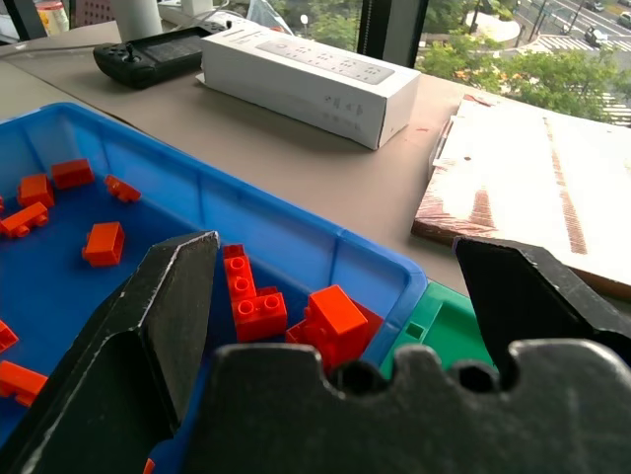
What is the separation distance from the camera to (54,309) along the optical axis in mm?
239

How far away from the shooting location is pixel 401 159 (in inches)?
15.73

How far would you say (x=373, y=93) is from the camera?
0.38m

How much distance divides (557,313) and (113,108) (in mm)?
503

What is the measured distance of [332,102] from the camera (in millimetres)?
410

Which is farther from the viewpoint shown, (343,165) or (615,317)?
(343,165)

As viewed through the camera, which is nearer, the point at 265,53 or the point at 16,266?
the point at 16,266

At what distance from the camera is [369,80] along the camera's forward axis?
1.317 feet

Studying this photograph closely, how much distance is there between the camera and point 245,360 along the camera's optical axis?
0.174 ft

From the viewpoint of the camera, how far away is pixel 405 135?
17.30 inches

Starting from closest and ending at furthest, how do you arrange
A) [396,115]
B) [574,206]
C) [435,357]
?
[435,357] < [574,206] < [396,115]

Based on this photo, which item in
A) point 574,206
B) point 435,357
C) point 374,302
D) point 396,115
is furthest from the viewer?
point 396,115

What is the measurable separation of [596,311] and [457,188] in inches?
11.35

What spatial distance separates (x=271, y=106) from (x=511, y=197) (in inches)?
11.11

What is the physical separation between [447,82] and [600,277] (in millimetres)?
401

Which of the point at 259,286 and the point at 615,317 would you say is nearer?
the point at 615,317

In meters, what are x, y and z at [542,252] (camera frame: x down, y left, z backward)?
(0.003, -0.046, -0.077)

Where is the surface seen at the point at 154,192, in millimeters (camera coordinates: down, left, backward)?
(-35, 125, -309)

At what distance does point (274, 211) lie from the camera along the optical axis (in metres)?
0.24

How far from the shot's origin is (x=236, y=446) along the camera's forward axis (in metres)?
0.04

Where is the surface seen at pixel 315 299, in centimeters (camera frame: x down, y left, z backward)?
(3.4, -0.2, -21.1)

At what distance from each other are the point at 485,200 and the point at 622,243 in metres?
0.10
